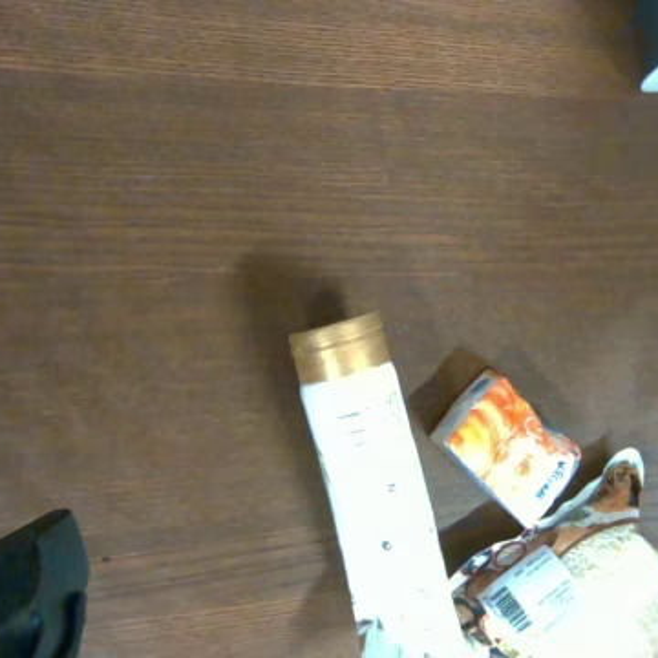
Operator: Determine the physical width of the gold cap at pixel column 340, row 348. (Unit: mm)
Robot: Roughly 26 millimetres.
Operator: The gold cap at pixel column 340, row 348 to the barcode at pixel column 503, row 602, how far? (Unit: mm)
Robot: Roughly 168 millimetres.
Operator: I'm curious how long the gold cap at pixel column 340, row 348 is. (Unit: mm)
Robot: Roughly 44 millimetres.
